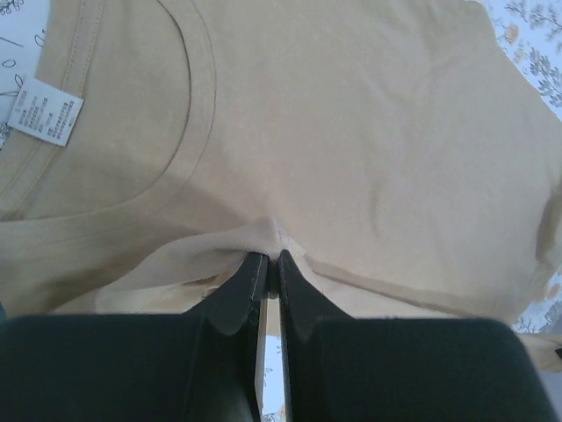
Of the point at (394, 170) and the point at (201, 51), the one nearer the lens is the point at (201, 51).
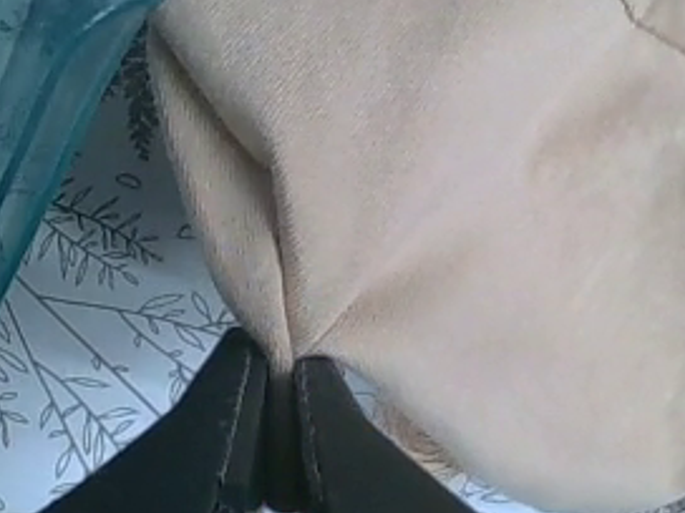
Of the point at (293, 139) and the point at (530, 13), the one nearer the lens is the point at (293, 139).
